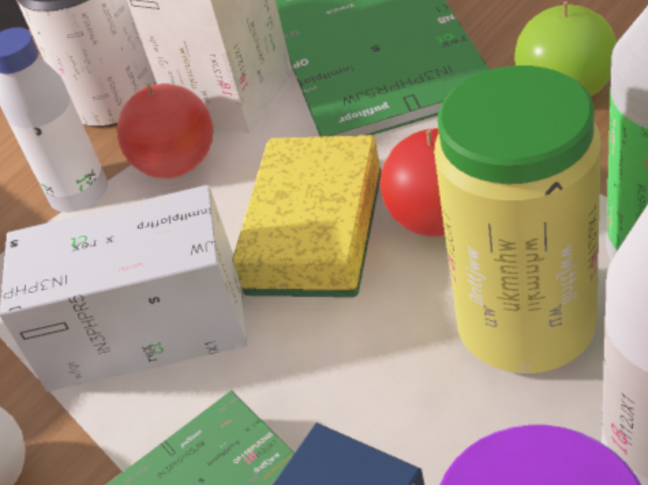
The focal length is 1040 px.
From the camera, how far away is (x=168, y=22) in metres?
0.685

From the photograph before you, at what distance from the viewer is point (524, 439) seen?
0.401 meters

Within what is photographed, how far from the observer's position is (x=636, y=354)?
402 mm

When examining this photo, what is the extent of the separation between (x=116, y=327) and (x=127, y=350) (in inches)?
0.82

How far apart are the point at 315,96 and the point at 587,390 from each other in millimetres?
298

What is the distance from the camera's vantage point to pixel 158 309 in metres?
0.564

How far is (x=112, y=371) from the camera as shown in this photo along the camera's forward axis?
0.595m

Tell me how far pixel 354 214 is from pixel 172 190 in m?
0.155

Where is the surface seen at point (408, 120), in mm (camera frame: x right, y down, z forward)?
(57, -83, 709)

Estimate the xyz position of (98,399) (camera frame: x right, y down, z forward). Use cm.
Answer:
(-12.9, 9.0, 58.9)

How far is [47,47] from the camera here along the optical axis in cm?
72.0

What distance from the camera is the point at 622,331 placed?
0.401 metres

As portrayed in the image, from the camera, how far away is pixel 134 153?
0.681 m

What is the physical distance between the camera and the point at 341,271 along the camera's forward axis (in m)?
0.593

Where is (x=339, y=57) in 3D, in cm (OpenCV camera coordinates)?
(1.1, -13.4, 75.7)
